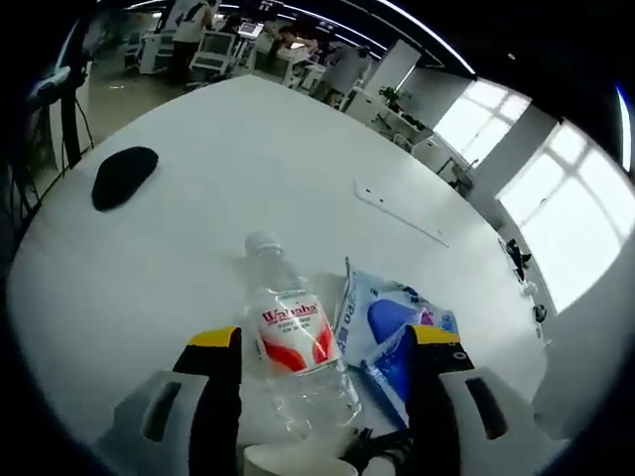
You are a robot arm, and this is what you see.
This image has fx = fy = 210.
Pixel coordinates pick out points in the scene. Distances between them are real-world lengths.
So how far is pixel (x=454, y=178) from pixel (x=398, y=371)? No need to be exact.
~129 inches
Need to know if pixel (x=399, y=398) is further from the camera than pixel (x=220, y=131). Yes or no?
no
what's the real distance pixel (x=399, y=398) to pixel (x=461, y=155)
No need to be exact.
~157 inches
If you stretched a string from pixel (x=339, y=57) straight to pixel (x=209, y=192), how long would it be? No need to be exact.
~102 inches
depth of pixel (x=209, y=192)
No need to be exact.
~9 inches
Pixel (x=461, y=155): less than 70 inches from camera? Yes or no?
no
